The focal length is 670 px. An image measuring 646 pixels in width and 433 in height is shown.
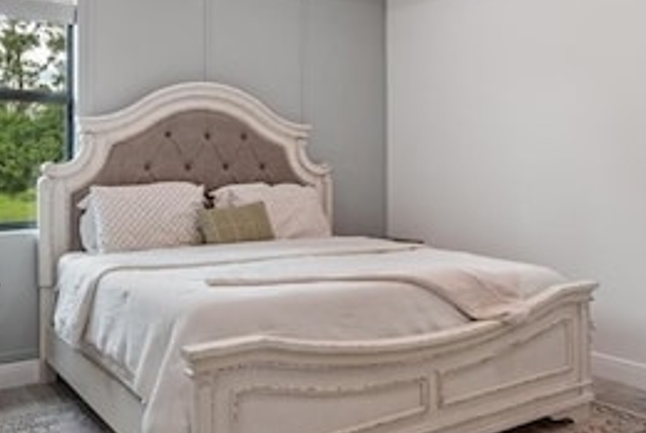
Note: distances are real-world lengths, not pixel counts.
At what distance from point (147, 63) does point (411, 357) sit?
105 inches

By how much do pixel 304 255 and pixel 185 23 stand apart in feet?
6.27

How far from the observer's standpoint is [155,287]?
2482 mm

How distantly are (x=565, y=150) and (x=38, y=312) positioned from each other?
3245mm

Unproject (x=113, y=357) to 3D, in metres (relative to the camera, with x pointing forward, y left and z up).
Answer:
(2.63, 0.83, -0.55)

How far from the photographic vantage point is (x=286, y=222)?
168 inches

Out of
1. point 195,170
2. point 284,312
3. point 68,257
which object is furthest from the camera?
point 195,170

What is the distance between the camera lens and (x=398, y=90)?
207 inches

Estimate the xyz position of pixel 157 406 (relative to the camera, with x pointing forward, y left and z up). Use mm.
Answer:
(2088, 517, -588)

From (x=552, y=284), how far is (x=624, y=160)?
114 cm

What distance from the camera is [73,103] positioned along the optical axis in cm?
396

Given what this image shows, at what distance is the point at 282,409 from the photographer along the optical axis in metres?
2.21

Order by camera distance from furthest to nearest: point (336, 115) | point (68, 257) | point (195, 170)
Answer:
point (336, 115)
point (195, 170)
point (68, 257)

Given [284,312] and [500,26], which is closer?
[284,312]

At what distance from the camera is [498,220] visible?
4.49 metres

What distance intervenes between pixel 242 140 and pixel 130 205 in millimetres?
1018

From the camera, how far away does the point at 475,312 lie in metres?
2.71

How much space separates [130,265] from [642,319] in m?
2.74

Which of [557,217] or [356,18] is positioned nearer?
[557,217]

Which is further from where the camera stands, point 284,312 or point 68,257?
point 68,257

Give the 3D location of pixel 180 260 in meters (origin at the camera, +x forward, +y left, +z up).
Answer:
(3.20, 0.69, -0.20)

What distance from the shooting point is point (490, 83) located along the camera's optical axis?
4504 mm

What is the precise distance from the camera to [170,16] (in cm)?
425
